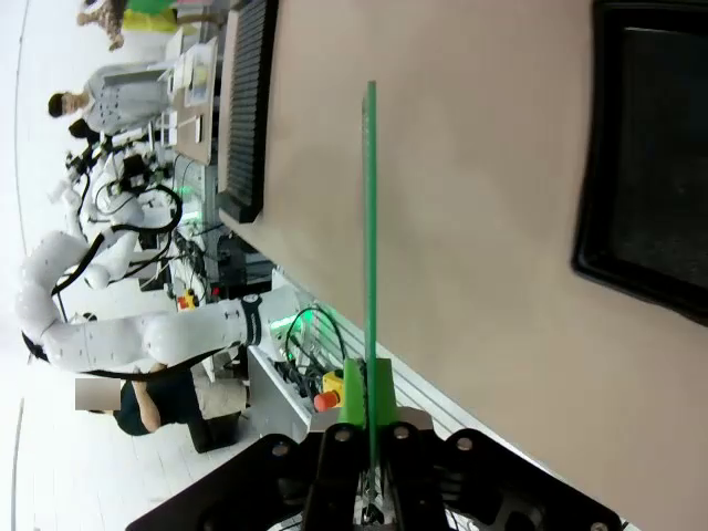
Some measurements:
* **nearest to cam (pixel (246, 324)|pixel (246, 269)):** Pixel (246, 324)
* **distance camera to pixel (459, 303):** 37.3 cm
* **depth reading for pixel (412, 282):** 42.7 cm
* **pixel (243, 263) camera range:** 225.6 cm
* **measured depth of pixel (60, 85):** 340.2 cm
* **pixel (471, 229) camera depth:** 34.8 cm
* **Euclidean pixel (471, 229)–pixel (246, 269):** 205.3 cm
